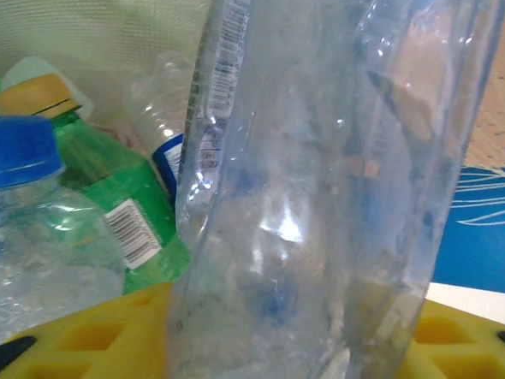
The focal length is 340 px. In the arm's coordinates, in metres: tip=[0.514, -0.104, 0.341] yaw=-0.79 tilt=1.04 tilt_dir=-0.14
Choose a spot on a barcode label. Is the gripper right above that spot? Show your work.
Barcode label: at (135, 234)
Where the gripper would land: (106, 267)
Offset right in the image ≈ 0.013 m
Offset up in the image ≈ 0.013 m
Image right, in the arm's axes = (cos(yaw), sin(yaw)) = (cos(-0.79), sin(-0.79)) = (0.704, -0.710)
Image up, in the arm's axes = (-sin(yaw), cos(yaw)) = (0.710, 0.704)
Move = offset right * image right + offset up * image up = 0.013 * (0.704, -0.710) + 0.013 * (0.710, 0.704) = (0.018, 0.000) m
Target = tip + move = (0.514, -0.104) + (0.018, 0.000) = (0.532, -0.104) m
Length of the move = sqrt(0.018^2 + 0.000^2) = 0.018 m
Lined up (within 0.02 m)? 0.018 < 0.02, so yes
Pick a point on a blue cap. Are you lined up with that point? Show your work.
Blue cap: at (17, 151)
Where the gripper would land: (106, 267)
Offset right in the image ≈ -0.041 m
Offset up in the image ≈ 0.044 m
Image right, in the arm's axes = (cos(yaw), sin(yaw)) = (cos(-0.79), sin(-0.79)) = (0.704, -0.710)
Image up, in the arm's axes = (-sin(yaw), cos(yaw)) = (0.710, 0.704)
Move = offset right * image right + offset up * image up = -0.041 * (0.704, -0.710) + 0.044 * (0.710, 0.704) = (0.002, 0.060) m
Target = tip + move = (0.514, -0.104) + (0.002, 0.060) = (0.516, -0.044) m
Length of the move = sqrt(0.002^2 + 0.060^2) = 0.060 m
Lined up (within 0.02 m)? 0.060 >= 0.02, so no
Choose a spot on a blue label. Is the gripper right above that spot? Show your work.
Blue label: at (167, 152)
Where the gripper would land: (106, 267)
Offset right in the image ≈ 0.028 m
Offset up in the image ≈ 0.052 m
Image right, in the arm's axes = (cos(yaw), sin(yaw)) = (cos(-0.79), sin(-0.79)) = (0.704, -0.710)
Image up, in the arm's axes = (-sin(yaw), cos(yaw)) = (0.710, 0.704)
Move = offset right * image right + offset up * image up = 0.028 * (0.704, -0.710) + 0.052 * (0.710, 0.704) = (0.057, 0.017) m
Target = tip + move = (0.514, -0.104) + (0.057, 0.017) = (0.571, -0.087) m
Length of the move = sqrt(0.057^2 + 0.017^2) = 0.059 m
Lined up (within 0.02 m)? 0.059 >= 0.02, so no
